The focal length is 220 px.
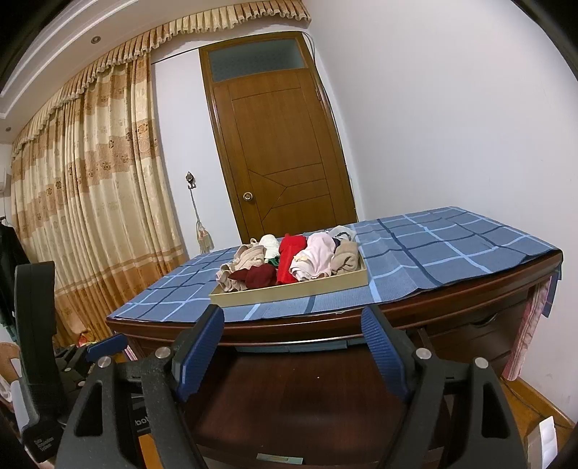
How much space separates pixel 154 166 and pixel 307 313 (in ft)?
5.06

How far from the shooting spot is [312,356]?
17.25 inches

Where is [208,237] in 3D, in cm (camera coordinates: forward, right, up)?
(155.2, -61.0, 7.9)

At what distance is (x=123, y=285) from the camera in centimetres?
139.1

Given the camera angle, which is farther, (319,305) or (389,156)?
(389,156)

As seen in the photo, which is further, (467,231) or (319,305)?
(467,231)

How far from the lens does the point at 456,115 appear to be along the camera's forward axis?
1.786 ft

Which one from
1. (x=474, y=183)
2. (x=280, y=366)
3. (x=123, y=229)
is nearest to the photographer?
(x=280, y=366)

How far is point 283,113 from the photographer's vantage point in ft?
4.77

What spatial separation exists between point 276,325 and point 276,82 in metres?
1.76

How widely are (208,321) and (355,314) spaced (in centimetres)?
25.4

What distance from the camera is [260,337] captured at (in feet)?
1.19

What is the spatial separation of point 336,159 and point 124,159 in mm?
1645

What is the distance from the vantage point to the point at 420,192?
3.113 ft

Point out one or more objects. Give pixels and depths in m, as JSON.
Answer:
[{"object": "dark wooden drawer", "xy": [300, 397], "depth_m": 0.338}, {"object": "shallow tan tray", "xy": [289, 294], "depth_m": 0.394}]

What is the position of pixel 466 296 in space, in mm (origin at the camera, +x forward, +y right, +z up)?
(264, 276, -76)

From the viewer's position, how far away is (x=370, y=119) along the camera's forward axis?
1144mm

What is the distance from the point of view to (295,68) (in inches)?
54.04
